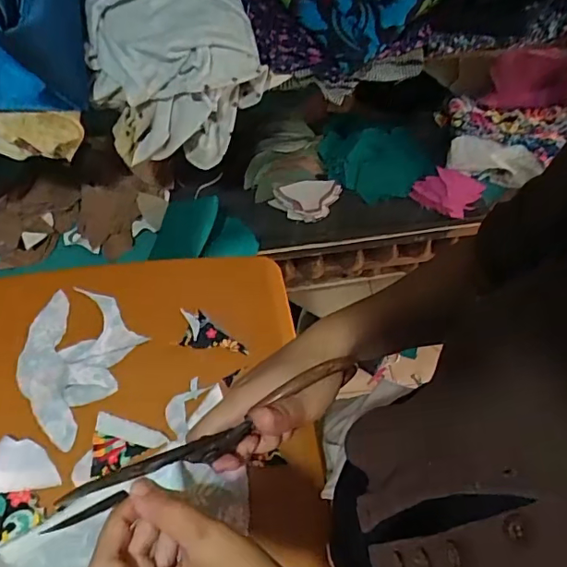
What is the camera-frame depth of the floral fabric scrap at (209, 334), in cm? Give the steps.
Edge pixels: (178, 343), (248, 352)
Real span across the line of sight ≈ 8.6 cm
Span in the image = √((248 - 178)² + (352 - 343)²) = 71 px
Focal length ≈ 520 px
Depth = focal length × real span / span in the image = 520 × 8.6 / 71 = 63.0 cm
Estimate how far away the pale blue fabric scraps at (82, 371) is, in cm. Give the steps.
Edge pixels: (116, 301), (31, 408)
Real span across the line of sight ≈ 16.2 cm
Span in the image = √((116 - 31)² + (408 - 301)²) = 137 px
Depth = focal length × real span / span in the image = 520 × 16.2 / 137 = 61.5 cm
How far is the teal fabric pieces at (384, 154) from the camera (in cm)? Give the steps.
Edge pixels: (320, 159), (432, 160)
Real span across the line of sight ≈ 18.9 cm
Span in the image = √((432 - 320)² + (160 - 159)²) = 112 px
Depth = focal length × real span / span in the image = 520 × 18.9 / 112 = 87.8 cm
